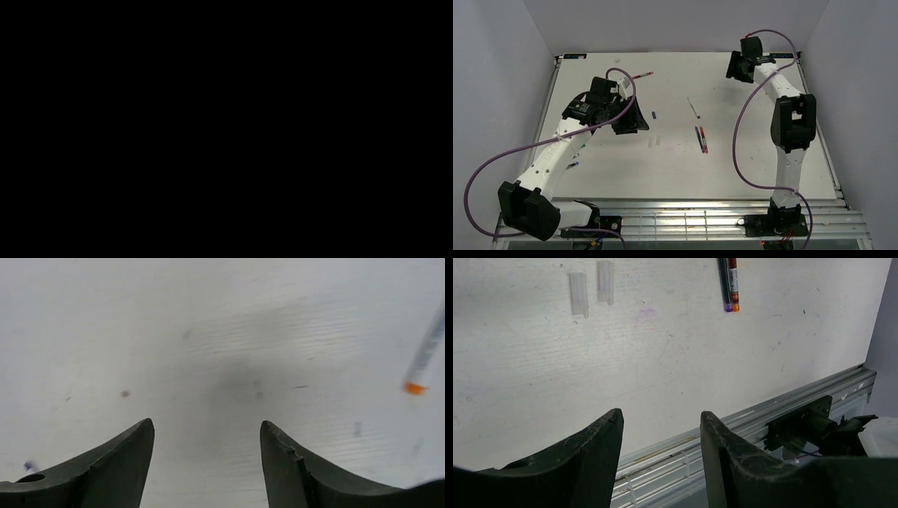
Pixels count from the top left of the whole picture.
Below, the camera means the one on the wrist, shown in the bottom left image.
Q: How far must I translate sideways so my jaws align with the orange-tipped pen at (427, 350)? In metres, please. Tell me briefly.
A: 0.15 m to the right, roughly.
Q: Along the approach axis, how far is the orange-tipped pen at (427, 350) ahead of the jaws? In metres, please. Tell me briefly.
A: Something like 0.07 m.
